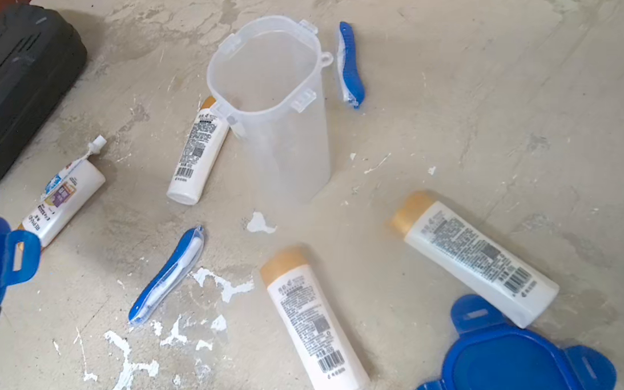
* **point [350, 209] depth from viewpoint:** 37.2 centimetres.
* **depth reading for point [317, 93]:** 27.2 centimetres.
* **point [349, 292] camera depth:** 33.8 centimetres.
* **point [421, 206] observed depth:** 33.9 centimetres.
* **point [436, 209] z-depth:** 33.7 centimetres.
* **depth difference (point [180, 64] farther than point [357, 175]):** 10.4 centimetres.
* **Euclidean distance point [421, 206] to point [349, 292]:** 8.8 centimetres.
